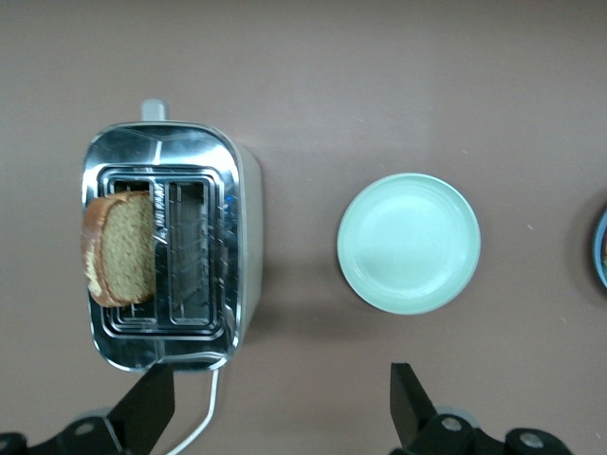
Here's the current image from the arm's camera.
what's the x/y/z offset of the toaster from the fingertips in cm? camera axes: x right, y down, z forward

-8.7, -11.1, 17.8

